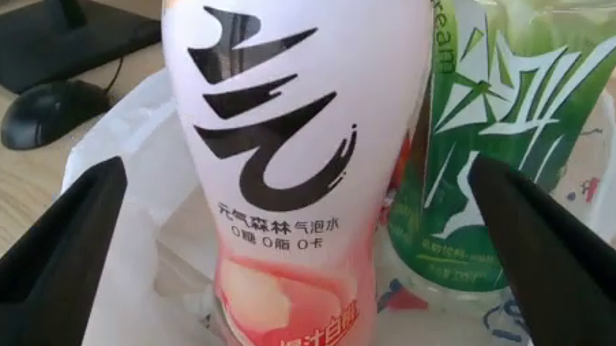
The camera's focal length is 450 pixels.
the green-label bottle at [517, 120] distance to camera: 16.1 centimetres
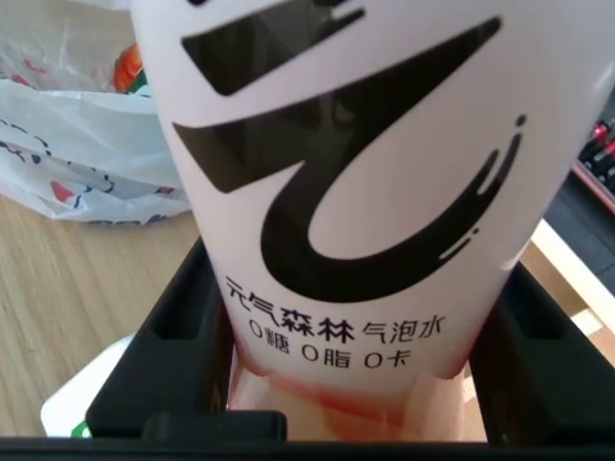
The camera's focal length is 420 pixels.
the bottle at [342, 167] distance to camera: 5.2 centimetres
